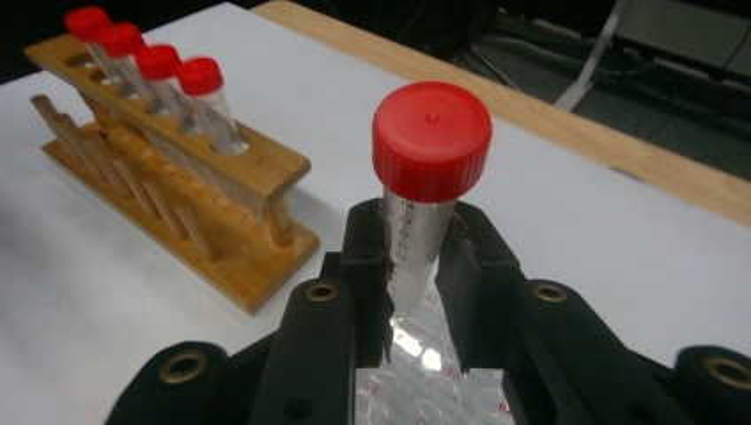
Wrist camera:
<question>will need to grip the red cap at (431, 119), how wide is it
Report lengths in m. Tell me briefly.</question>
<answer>0.020 meters wide.</answer>
